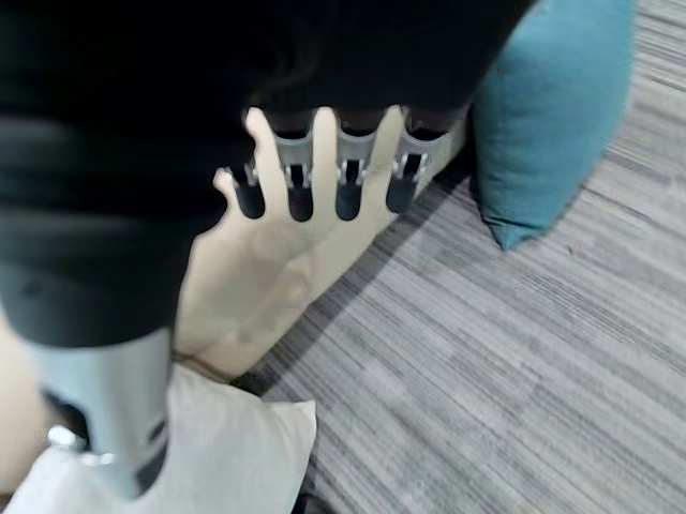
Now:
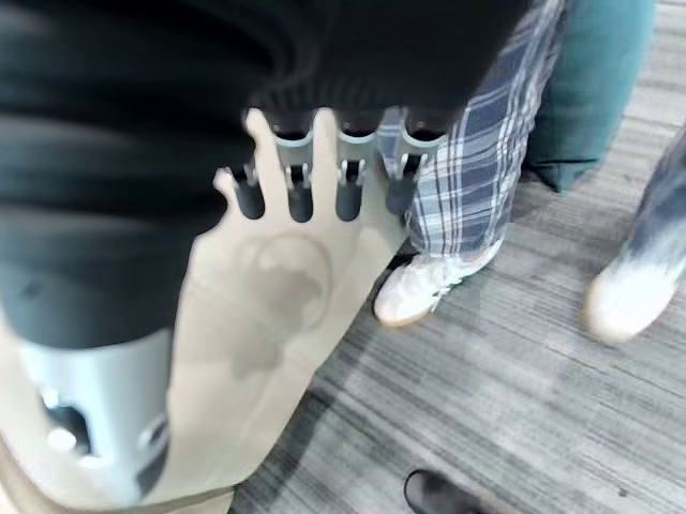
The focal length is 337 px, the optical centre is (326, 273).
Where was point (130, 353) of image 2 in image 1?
on the gripper
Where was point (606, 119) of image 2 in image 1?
[554, 192]
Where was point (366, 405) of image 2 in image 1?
hidden
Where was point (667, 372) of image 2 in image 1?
[555, 446]
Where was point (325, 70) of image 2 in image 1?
on the gripper
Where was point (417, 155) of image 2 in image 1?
on the gripper
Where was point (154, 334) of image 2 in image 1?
on the gripper
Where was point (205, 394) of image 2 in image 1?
hidden
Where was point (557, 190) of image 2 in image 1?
[503, 248]
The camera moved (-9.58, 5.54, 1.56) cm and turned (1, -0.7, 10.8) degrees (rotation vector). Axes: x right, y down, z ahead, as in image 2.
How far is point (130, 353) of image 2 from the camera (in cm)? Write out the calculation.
In image 1: it moves with the camera, so can't triangulate
Depth by eye ≈ 6.3 cm
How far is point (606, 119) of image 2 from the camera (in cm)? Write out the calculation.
In image 1: (554, 192)
Lens distortion: small
Corrected for the turn = (554, 192) rotated by (-1, 0.7, -10.8) degrees = (540, 156)
Shift in x = 540 − 606 = -66 px
Pixels from centre = 540 − 326 = 214 px
Depth = (focal length × move right − pixels from centre × move ahead) / shift = (337 × (-9.58) − 214 × 1.56) / (-66) = (-3228.46 − 333.84) / (-66) = -3562.3 / (-66) = 54.0 cm
